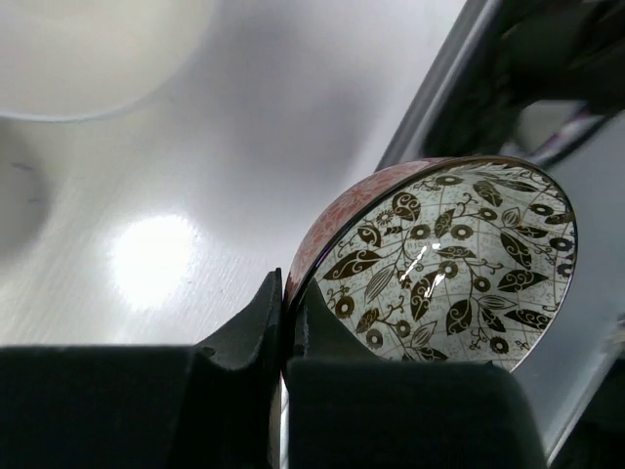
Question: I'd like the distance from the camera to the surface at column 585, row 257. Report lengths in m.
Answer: 0.474 meters from the camera.

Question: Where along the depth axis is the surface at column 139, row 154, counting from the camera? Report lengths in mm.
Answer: About 201 millimeters.

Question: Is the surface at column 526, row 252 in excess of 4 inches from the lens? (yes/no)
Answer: yes

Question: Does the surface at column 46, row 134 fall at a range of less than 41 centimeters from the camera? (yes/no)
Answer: yes

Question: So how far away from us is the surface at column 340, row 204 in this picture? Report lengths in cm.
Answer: Depth: 12.7 centimeters.

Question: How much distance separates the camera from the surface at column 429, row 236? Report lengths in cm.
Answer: 17.4 centimeters.

